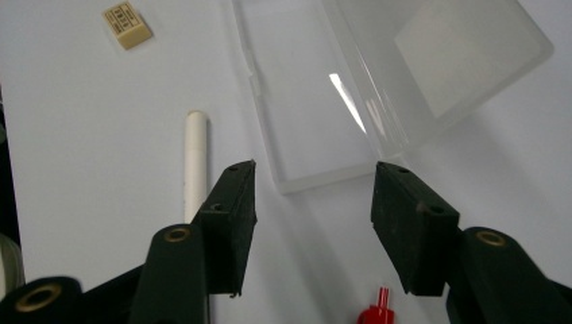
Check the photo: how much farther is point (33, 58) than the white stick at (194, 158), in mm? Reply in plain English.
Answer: Seen from the camera, point (33, 58) lies further off than the white stick at (194, 158) by about 51 millimetres.
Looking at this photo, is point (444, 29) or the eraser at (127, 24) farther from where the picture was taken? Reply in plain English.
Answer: Out of point (444, 29) and the eraser at (127, 24), the one further from the camera is the eraser at (127, 24).
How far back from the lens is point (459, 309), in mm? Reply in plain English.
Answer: Seen from the camera, point (459, 309) lies at a depth of 65 millimetres.
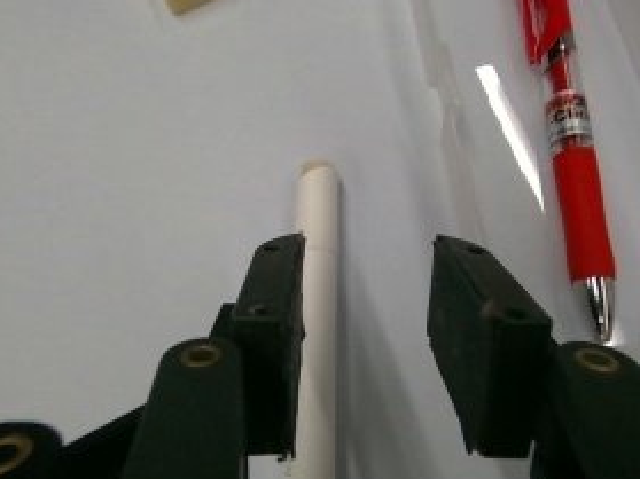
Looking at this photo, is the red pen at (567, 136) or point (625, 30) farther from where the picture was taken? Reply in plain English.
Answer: Out of the red pen at (567, 136) and point (625, 30), the one further from the camera is point (625, 30).
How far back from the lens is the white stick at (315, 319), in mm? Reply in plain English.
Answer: Seen from the camera, the white stick at (315, 319) lies at a depth of 137 millimetres.
